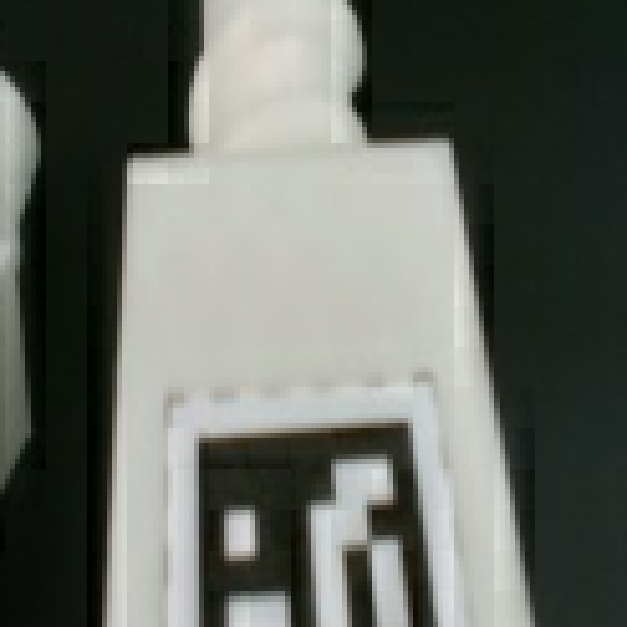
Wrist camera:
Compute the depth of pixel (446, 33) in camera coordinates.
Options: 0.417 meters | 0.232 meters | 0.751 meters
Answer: 0.232 meters
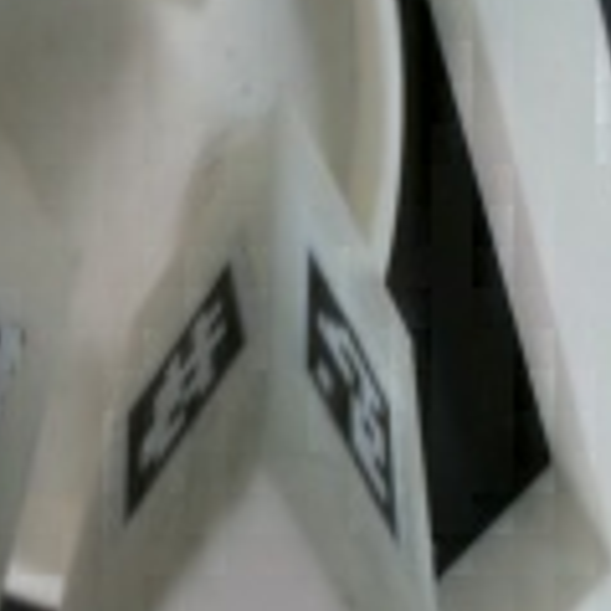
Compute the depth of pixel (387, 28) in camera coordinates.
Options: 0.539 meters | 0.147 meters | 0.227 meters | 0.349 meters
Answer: 0.147 meters
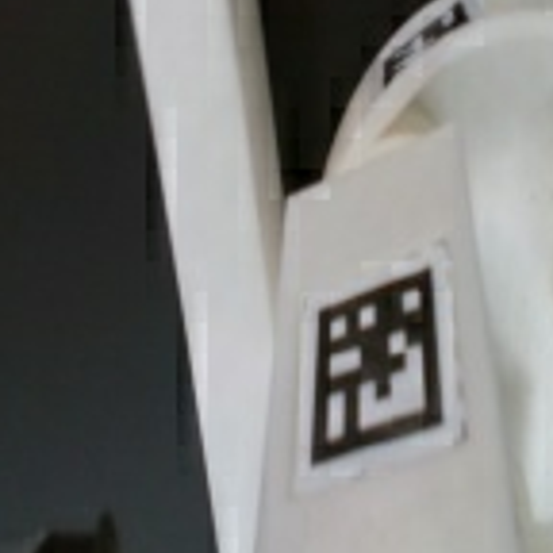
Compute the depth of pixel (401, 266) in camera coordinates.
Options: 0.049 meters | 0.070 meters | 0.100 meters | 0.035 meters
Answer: 0.100 meters
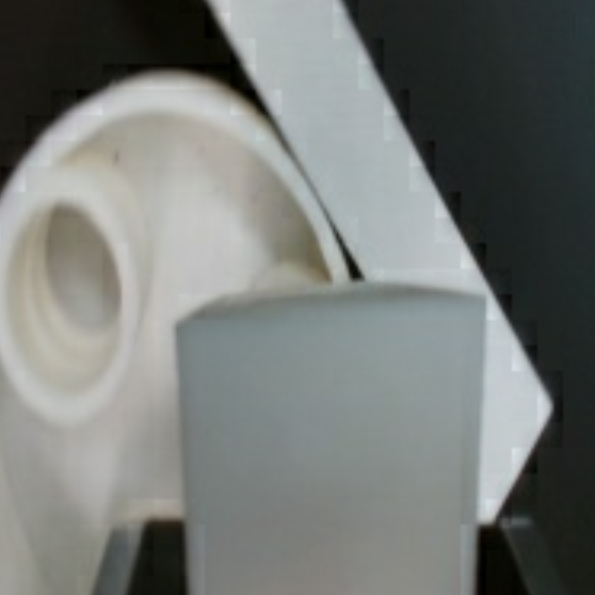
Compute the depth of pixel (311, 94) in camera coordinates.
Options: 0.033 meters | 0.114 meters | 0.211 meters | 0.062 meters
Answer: 0.114 meters
